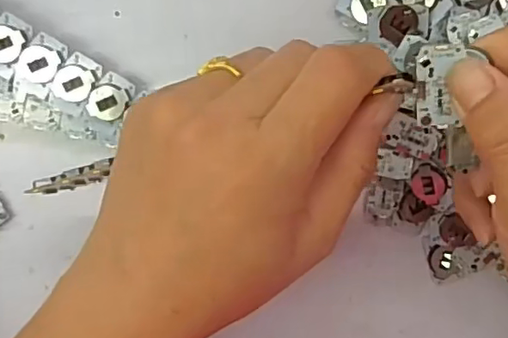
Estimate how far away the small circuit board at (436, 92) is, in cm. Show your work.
Edge pixels: (442, 44), (436, 128)
Real size ~ 3.0 cm
Size in pixels = sqrt((442 - 436)**2 + (128 - 44)**2) = 84 px
Focal length ~ 580 px
Depth = focal length * real size / size in pixels = 580 * 3.0 / 84 = 20.7 cm
